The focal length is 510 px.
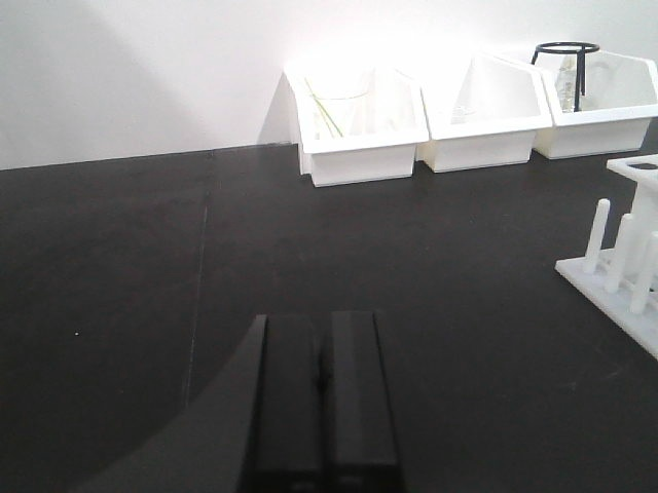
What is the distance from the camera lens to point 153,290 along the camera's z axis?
469mm

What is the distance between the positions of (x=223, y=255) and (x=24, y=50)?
48.1 centimetres

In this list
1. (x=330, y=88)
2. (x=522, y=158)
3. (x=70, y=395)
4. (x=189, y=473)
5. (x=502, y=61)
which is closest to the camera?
(x=189, y=473)

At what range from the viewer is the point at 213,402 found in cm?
8.3

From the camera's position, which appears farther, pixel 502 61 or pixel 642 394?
pixel 502 61

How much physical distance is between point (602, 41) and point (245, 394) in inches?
38.29

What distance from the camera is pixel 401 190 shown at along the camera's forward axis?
63.1 cm

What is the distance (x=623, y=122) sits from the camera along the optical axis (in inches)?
26.46

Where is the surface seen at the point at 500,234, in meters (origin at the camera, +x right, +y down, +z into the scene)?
(0.186, 0.010, 0.520)

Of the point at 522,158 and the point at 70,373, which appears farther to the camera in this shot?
the point at 522,158

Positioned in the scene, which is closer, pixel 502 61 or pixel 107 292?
pixel 107 292

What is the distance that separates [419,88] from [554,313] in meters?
0.345

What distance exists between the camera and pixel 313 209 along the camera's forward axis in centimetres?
60.2

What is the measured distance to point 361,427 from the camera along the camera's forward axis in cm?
7.8

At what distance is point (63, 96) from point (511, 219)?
0.658 meters

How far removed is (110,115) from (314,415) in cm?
80.2

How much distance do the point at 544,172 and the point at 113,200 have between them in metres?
0.558

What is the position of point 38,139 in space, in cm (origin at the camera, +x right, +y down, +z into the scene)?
(-43.2, -13.3, 78.9)

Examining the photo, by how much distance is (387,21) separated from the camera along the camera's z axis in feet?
2.582

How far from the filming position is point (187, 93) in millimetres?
792

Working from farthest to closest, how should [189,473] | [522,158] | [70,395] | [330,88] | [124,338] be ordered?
[330,88], [522,158], [124,338], [70,395], [189,473]

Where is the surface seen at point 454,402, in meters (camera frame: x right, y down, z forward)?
(0.088, 0.114, 0.328)

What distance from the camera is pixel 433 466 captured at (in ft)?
0.227
